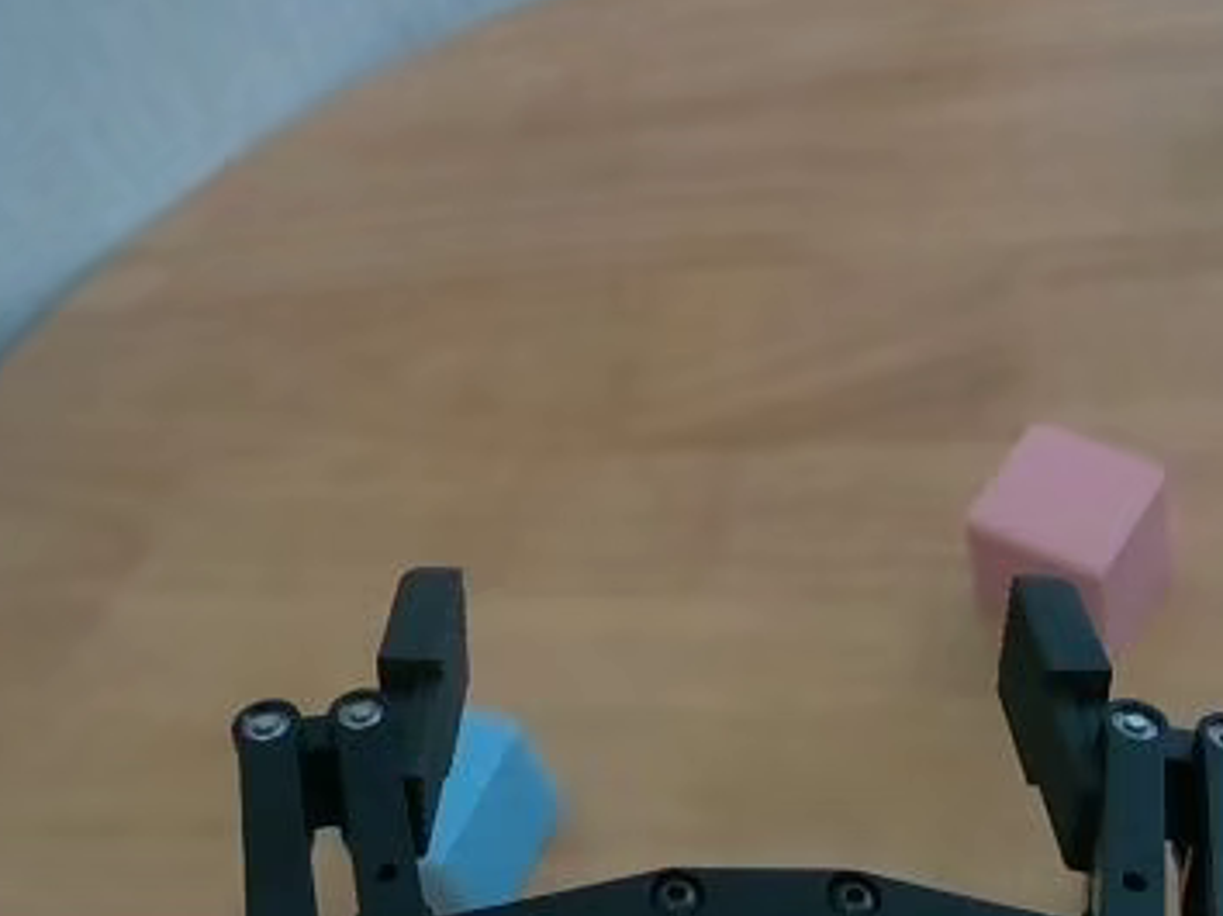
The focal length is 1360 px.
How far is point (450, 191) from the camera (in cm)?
48.5
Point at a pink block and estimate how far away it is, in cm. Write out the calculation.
Location: (1069, 513)
Opposite edges: (973, 509), (1170, 562)
Span in the image = sqrt((1170 - 973)**2 + (562 - 509)**2) = 204 px
Actual span ~ 4.2 cm
Depth = focal length * actual span / span in the image = 1360 * 4.2 / 204 = 28.0 cm
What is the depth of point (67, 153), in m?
0.497
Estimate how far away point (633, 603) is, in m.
0.320
